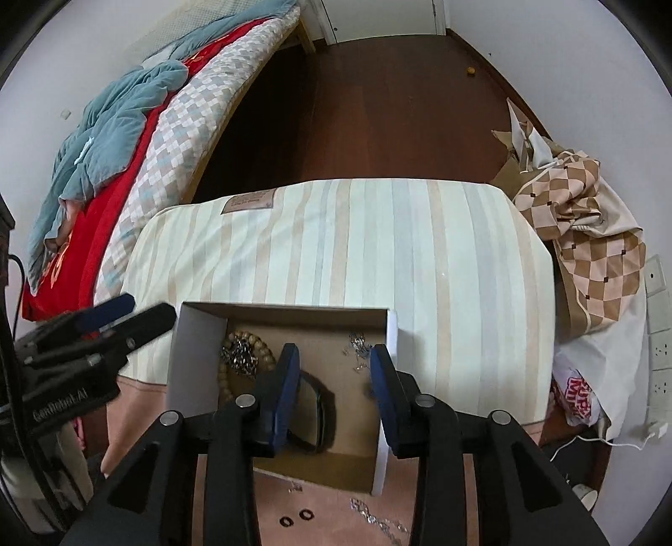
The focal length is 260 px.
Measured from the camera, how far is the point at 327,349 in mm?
223

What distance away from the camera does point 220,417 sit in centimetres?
6.8

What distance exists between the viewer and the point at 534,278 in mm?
184

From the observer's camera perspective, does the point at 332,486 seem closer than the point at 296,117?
Yes

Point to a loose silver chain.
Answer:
(380, 523)

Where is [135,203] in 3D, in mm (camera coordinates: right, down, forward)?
(-390, -162, 381)

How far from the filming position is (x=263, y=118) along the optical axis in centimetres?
111.6

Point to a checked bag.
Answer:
[584,234]

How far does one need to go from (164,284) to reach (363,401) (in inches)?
11.43

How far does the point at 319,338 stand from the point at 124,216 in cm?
45.6

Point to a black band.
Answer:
(313,413)

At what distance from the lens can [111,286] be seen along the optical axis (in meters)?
0.33

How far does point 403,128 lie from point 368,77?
54.1cm

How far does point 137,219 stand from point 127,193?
0.09 meters

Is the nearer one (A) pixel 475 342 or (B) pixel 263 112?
(A) pixel 475 342

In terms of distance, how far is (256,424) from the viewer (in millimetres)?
71

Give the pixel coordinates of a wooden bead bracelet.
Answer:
[256, 348]

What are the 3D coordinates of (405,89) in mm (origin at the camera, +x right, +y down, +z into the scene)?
(348, -948, 956)

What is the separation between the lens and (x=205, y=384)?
218 mm

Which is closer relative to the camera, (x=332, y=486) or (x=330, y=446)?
(x=332, y=486)

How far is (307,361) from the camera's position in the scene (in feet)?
0.73
